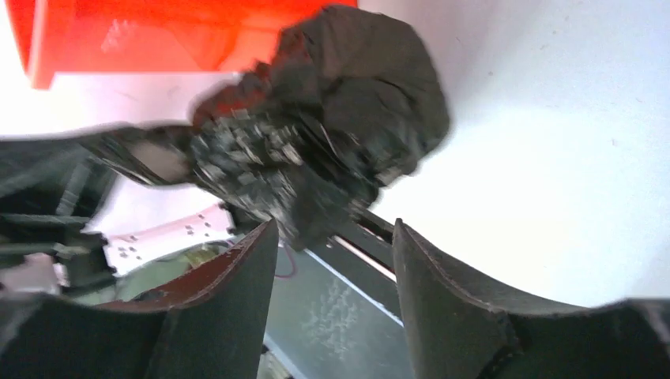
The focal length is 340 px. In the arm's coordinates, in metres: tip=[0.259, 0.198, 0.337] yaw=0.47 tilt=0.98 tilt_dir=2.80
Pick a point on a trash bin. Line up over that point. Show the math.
Trash bin: pixel (107, 35)
Spot straight below the gripper: (547, 155)
Error right in the picture ≈ -0.347 m
Error up in the picture ≈ 0.123 m
Picture right, in the arm's axes = (cos(yaw), sin(yaw)) = (cos(0.47), sin(0.47)) = (0.892, 0.453)
Picture up, in the arm's axes = (-sin(yaw), cos(yaw)) = (-0.453, 0.892)
Move = error right × picture right + error up × picture up = -0.347 × (0.892, 0.453) + 0.123 × (-0.453, 0.892) = (-0.365, -0.047) m
New position = tip + move = (0.259, 0.198) + (-0.365, -0.047) = (-0.106, 0.151) m
Distance to move = √((-0.365)² + (-0.047)²) = 0.368 m
Lined up already (within 0.02 m)? 0.368 ≥ 0.02, so no
